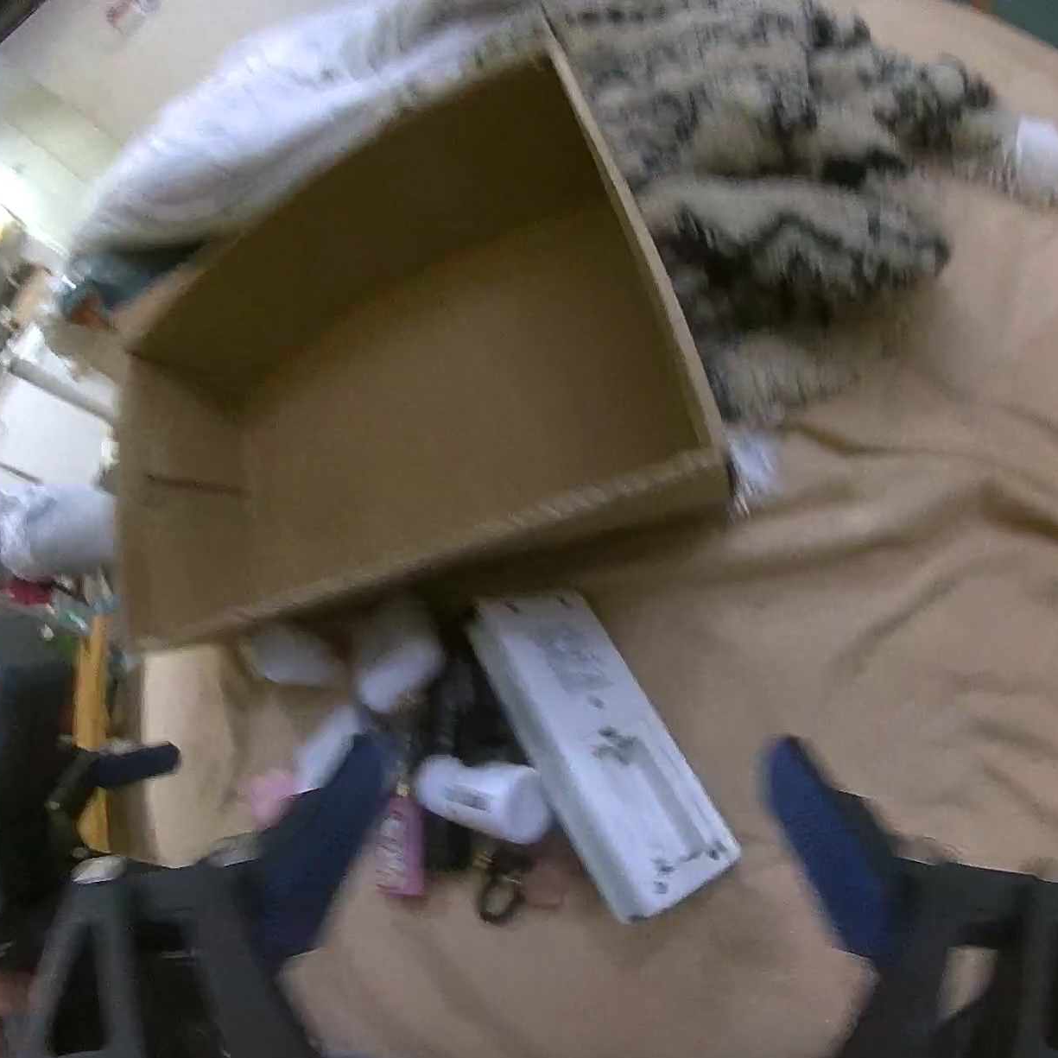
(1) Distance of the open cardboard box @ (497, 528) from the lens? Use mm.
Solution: 131 mm.
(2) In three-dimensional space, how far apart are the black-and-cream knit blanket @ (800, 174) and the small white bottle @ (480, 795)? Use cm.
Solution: 29.1 cm.
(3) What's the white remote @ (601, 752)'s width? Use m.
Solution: 0.046 m.
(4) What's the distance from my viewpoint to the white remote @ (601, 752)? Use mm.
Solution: 163 mm.
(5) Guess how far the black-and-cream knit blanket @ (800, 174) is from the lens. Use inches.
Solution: 6.6 in.
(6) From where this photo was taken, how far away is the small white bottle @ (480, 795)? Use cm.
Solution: 16.9 cm.
